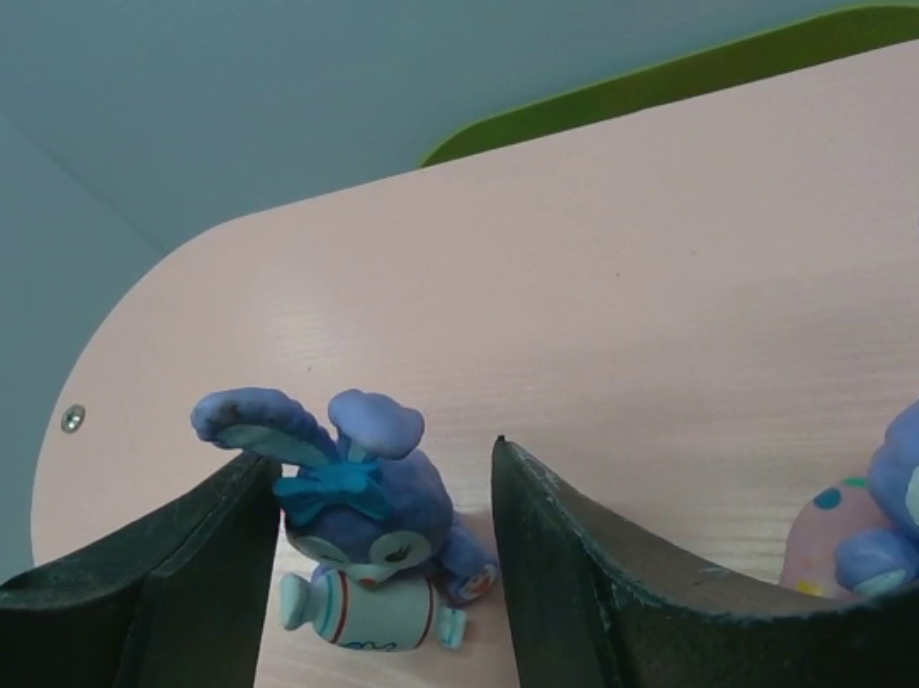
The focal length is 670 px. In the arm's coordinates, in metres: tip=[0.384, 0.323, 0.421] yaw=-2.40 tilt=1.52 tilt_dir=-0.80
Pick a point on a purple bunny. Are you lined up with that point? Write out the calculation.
Purple bunny: pixel (367, 527)
Going straight down, the gripper lands at: (453, 517)
Gap right in the image ≈ 0.002 m
Gap up in the image ≈ -0.021 m
Image right, in the arm's axes = (cos(yaw), sin(yaw)) = (cos(-2.40), sin(-2.40)) = (-0.737, -0.675)
Image up, in the arm's axes = (-sin(yaw), cos(yaw)) = (0.675, -0.737)
Move = gap right × image right + gap up × image up = 0.002 × (-0.737, -0.675) + (-0.021) × (0.675, -0.737) = (-0.016, 0.014) m
Goal = tip + move = (0.384, 0.323) + (-0.016, 0.014) = (0.368, 0.337) m
Length of the move = √((-0.016)² + 0.014²) = 0.021 m
Lined up (within 0.02 m)? 0.021 ≥ 0.02, so no
